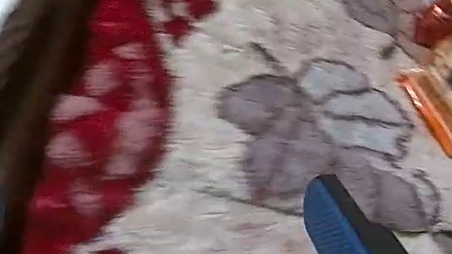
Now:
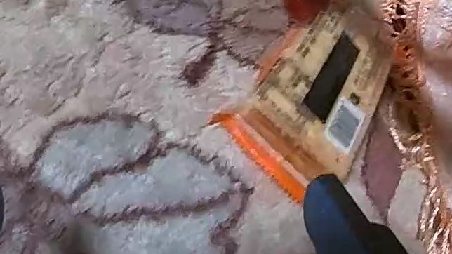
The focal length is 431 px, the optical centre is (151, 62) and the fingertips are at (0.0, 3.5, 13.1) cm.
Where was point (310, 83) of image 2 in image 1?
[451, 71]
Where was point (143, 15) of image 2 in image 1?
[355, 14]
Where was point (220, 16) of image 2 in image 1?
[396, 27]
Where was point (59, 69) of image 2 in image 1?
[313, 29]
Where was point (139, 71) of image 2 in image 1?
[356, 43]
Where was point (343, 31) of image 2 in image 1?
out of view
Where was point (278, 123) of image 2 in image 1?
[434, 86]
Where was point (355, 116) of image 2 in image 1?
out of view
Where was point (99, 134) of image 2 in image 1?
[335, 70]
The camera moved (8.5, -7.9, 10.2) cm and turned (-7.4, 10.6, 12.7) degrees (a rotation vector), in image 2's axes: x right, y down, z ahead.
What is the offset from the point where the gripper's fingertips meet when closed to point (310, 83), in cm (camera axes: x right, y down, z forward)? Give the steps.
Match in image 1: (451, 71)
Lens distortion: too large to triangulate
Estimated depth ≈ 18.4 cm
Right of the camera ≈ 7.1 cm
Down from the camera ≈ 0.9 cm
Offset = (right, down, depth) - fingertips = (7.1, 0.9, 18.4) - (0.0, 3.5, 13.1) = (7.1, -2.6, 5.3) cm
Between the fingers? no
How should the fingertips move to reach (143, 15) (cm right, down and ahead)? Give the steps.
Match in image 1: (355, 14)
Lens distortion: too large to triangulate
Estimated depth ≈ 20.8 cm
Right of the camera = (x - centre x) · depth / focal length = (143 - 151) · 20.8 / 431 = -0.4 cm
Down from the camera = (y - centre y) · depth / focal length = (15 - 62) · 20.8 / 431 = -2.3 cm
Offset = (right, down, depth) - fingertips = (-0.4, -2.3, 20.8) - (0.0, 3.5, 13.1) = (-0.4, -5.8, 7.7) cm
Between the fingers? no
